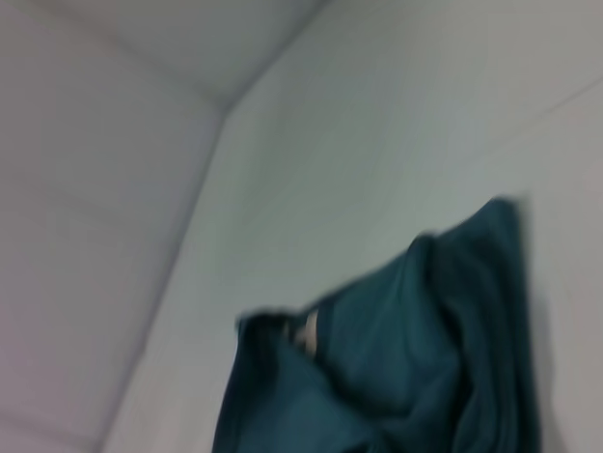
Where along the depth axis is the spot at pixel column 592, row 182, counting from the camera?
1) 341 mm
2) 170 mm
1) 341 mm
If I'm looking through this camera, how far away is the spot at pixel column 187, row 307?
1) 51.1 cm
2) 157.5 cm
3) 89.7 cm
3) 89.7 cm
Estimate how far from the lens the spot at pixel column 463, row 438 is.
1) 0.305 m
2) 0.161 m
1) 0.305 m
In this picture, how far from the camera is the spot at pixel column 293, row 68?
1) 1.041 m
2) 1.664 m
1) 1.041 m
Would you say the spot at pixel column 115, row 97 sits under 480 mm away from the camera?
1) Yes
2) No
2) No
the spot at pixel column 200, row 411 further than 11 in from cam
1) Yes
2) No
1) Yes
